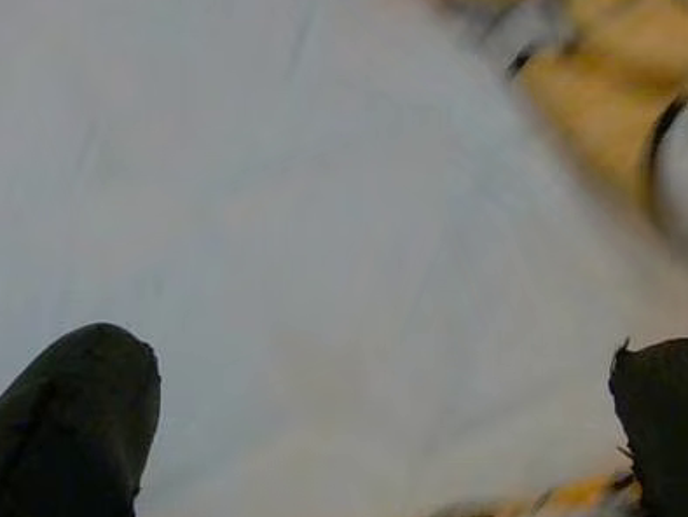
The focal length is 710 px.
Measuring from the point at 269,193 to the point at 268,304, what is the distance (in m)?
0.045

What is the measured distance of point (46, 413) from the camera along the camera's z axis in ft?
0.240

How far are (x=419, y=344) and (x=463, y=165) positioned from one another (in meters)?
0.076

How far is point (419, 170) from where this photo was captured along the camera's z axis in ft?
0.825

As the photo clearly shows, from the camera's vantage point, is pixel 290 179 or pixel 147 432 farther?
pixel 290 179

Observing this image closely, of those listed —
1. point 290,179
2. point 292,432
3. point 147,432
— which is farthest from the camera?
point 290,179

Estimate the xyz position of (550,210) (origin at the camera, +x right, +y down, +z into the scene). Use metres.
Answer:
(0.070, -0.016, 0.242)

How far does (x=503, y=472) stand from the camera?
18.5 centimetres

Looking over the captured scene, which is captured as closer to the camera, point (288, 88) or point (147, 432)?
point (147, 432)

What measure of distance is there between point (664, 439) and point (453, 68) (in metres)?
0.218

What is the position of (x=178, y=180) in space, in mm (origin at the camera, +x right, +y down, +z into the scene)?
(-56, -26, 244)

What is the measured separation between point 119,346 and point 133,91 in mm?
195

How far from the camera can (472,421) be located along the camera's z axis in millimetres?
194

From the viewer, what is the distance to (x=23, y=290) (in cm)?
21.5

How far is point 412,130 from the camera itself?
0.264 meters

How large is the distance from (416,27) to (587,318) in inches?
5.81

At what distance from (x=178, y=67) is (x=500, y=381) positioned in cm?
17.2

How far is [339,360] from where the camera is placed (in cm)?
20.6

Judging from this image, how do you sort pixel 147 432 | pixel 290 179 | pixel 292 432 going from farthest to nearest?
pixel 290 179 > pixel 292 432 > pixel 147 432

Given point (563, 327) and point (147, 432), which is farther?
point (563, 327)

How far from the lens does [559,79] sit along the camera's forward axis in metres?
0.265

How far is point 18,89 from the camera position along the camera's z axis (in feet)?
0.875

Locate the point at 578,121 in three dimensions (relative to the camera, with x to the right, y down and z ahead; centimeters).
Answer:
(8.4, -4.8, 25.6)
